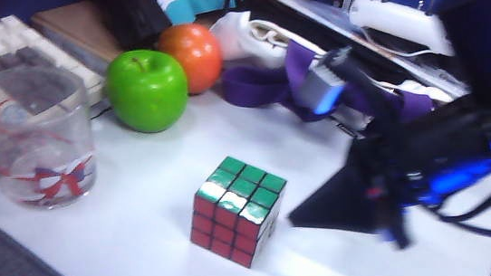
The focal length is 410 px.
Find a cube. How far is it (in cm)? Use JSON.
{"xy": [235, 204], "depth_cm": 30.9}
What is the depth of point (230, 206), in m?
0.31
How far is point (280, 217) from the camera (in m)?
0.39
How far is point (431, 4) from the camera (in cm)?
67.2
